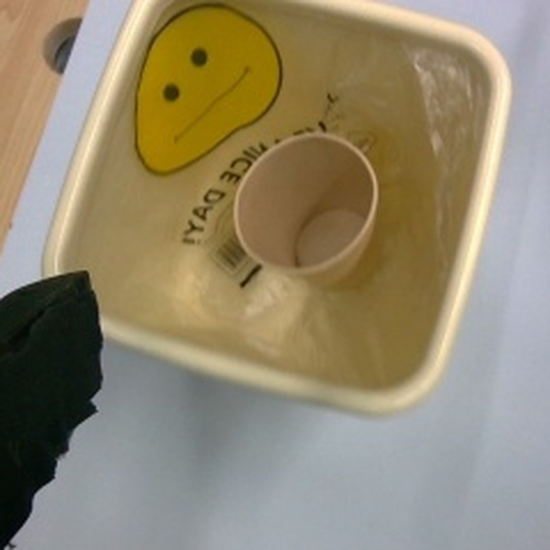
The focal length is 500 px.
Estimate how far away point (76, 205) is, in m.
0.195
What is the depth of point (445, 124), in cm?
20.7
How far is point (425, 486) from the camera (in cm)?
30.8
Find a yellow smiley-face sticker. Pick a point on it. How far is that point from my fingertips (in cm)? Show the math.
Where the fingertips would meet: pixel (338, 308), depth ≈ 11.4 cm
Yellow smiley-face sticker: pixel (205, 88), depth ≈ 23.5 cm
Forward = object depth - fingertip depth = 23.5 - 11.4 = 12.1 cm
Right of the fingertips ≈ -5.3 cm
Down from the fingertips ≈ -9.6 cm
Distance = sqrt(forward^2 + right^2 + down^2) = sqrt(12.1^2 + (-5.3)^2 + (-9.6)^2) = 16.3 cm
